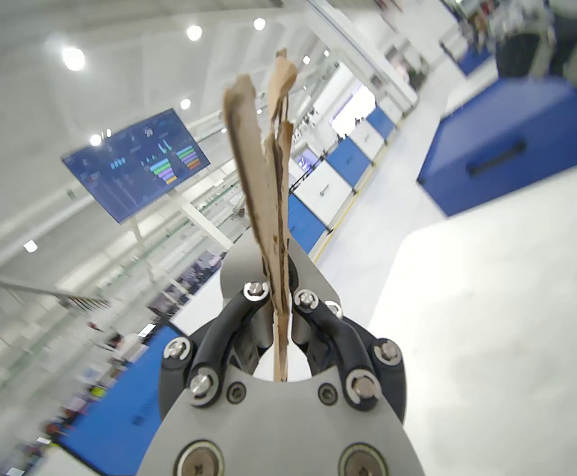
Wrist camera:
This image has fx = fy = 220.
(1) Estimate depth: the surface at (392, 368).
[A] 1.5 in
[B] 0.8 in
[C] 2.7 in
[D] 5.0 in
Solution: [C] 2.7 in
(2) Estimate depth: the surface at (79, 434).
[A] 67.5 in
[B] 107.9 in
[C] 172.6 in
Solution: [A] 67.5 in
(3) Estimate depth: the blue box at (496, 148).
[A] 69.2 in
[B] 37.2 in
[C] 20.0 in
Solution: [C] 20.0 in
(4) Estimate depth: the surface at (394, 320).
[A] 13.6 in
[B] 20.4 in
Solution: [B] 20.4 in
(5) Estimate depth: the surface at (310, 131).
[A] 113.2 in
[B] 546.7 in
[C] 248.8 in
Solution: [C] 248.8 in
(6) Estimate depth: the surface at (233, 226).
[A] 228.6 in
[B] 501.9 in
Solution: [A] 228.6 in
